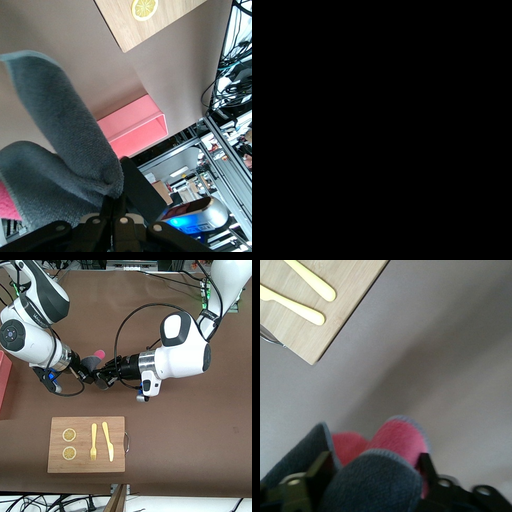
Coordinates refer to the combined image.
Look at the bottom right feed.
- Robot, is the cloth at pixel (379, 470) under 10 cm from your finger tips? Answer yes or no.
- yes
